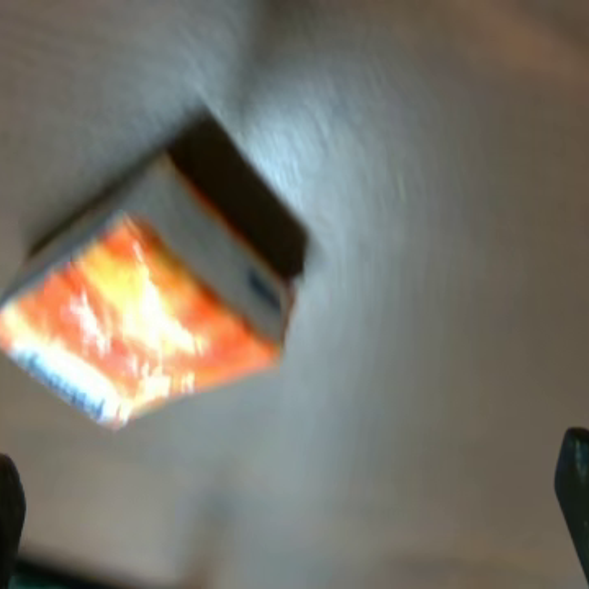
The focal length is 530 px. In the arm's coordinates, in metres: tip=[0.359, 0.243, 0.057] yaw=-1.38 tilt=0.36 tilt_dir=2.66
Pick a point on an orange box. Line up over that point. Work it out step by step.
Orange box: pixel (149, 295)
Going straight down, the gripper lands at: (333, 264)
Offset right in the picture ≈ -0.038 m
Offset up in the picture ≈ 0.007 m (measured in the arm's xy plane; from this camera angle, the point appears below the landing spot)
Picture right, in the arm's axes = (cos(yaw), sin(yaw)) = (cos(-1.38), sin(-1.38)) = (0.190, -0.982)
Picture up, in the arm's axes = (-sin(yaw), cos(yaw)) = (0.982, 0.190)
Move = offset right × picture right + offset up × picture up = -0.038 × (0.190, -0.982) + 0.007 × (0.982, 0.190) = (0.000, 0.039) m
Goal = tip + move = (0.359, 0.243) + (0.000, 0.039) = (0.359, 0.282) m
Distance to move = √(0.000² + 0.039²) = 0.039 m
Already lined up (within 0.02 m)? 0.039 ≥ 0.02, so no
